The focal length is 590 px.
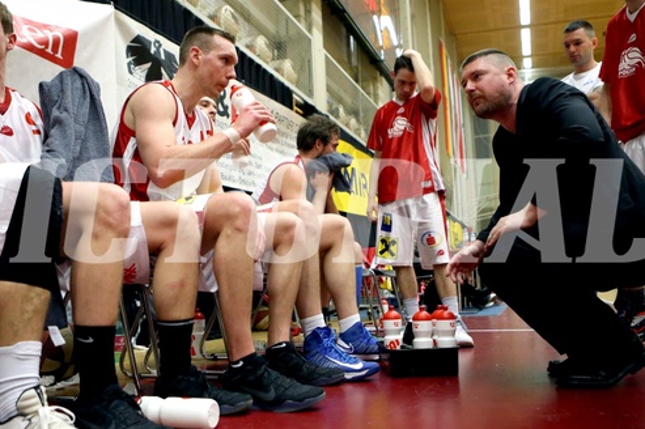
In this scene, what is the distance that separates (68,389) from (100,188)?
122 centimetres

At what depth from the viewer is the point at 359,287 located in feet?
12.7

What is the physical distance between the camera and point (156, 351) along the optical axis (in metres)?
2.00

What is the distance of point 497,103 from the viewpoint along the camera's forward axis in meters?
2.11

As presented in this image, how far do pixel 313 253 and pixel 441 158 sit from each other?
500 inches

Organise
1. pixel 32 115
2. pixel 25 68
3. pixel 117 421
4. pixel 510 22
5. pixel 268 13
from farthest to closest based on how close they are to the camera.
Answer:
1. pixel 510 22
2. pixel 268 13
3. pixel 25 68
4. pixel 32 115
5. pixel 117 421

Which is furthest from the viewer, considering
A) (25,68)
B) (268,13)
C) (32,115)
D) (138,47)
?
(268,13)

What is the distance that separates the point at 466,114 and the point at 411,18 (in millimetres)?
7452

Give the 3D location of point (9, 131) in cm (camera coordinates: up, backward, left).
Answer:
(24, -169, 92)

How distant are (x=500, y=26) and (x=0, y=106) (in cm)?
1808

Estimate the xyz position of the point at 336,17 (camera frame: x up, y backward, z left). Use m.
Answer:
(2.76, -8.31, -0.19)

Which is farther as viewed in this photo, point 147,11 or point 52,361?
point 147,11

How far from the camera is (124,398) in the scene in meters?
1.26

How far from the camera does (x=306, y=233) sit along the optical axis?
7.18 ft

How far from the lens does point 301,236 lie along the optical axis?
2116 mm

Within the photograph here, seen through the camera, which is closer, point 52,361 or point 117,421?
point 117,421

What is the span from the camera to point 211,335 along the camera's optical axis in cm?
429

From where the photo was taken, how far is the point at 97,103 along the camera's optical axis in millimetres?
2016

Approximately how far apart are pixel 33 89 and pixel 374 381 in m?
1.78

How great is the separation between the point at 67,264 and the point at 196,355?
1889 mm

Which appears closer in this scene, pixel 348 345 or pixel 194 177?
pixel 194 177

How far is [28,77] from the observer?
7.64 feet

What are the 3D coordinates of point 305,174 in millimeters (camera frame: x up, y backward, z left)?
(204, -3016, 90)
